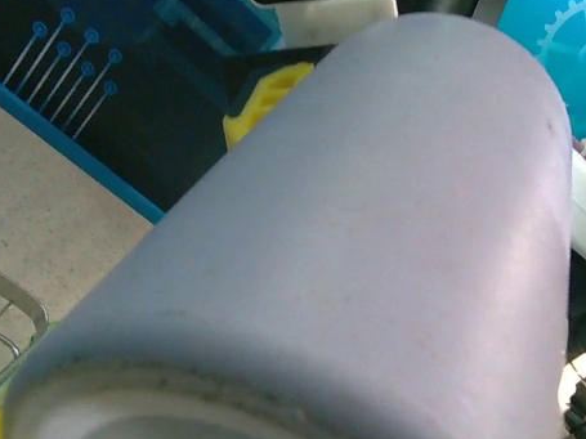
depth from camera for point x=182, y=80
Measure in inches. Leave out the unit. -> 27.5
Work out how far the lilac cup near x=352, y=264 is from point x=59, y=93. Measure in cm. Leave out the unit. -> 75.9
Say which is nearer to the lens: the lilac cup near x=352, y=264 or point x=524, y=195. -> lilac cup near x=352, y=264
